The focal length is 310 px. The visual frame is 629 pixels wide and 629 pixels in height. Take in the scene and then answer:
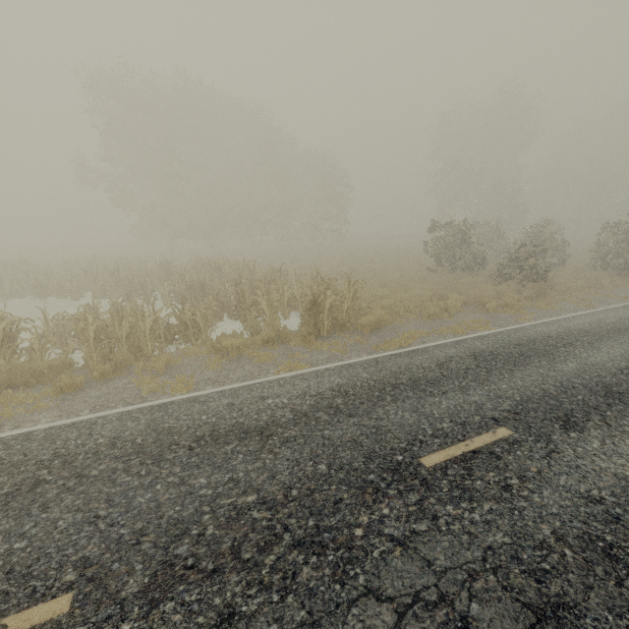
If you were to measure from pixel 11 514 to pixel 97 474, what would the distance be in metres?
0.88

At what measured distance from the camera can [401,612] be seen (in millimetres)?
2760

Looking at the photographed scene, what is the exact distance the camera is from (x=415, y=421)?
17.6 ft

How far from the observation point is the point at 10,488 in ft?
13.7

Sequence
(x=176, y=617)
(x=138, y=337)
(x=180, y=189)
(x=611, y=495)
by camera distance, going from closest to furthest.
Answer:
1. (x=176, y=617)
2. (x=611, y=495)
3. (x=138, y=337)
4. (x=180, y=189)

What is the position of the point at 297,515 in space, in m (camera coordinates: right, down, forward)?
(-0.20, 2.35, 3.67)

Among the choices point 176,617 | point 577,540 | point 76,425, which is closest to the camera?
point 176,617

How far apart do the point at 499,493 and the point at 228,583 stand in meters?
3.28

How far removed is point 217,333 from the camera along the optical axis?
12.3 metres

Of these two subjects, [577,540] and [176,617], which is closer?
[176,617]

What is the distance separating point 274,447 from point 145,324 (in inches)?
234

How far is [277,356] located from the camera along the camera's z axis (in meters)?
8.72

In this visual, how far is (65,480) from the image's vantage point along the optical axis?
14.1 ft

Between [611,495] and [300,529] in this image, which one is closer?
[300,529]

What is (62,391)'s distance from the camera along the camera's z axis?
6.98 metres

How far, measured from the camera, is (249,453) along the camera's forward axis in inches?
185

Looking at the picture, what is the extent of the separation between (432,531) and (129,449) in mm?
4412

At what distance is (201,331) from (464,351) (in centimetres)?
792

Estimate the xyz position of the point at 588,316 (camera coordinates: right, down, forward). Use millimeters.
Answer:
(9682, 87, 11125)

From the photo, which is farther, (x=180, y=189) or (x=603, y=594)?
(x=180, y=189)

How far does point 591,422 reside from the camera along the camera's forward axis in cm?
526
